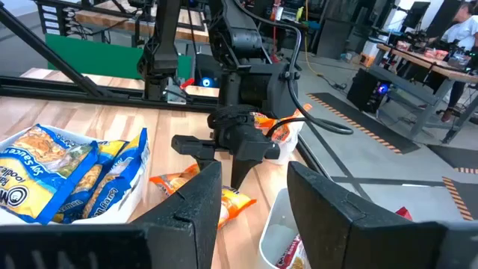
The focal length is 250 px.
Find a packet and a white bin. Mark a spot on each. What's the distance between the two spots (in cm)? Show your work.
Packet: pixel (112, 187), depth ≈ 27.4 cm
White bin: pixel (279, 232), depth ≈ 39.9 cm
Offset across the image ≈ 23.2 cm
Depth offset = 39.9 - 27.4 = 12.5 cm
Total distance = √(offset across the image² + depth offset²) = √(23.2² + 12.5²) = 26.4 cm
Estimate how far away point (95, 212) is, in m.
0.279
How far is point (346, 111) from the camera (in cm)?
324.9
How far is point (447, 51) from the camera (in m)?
3.052
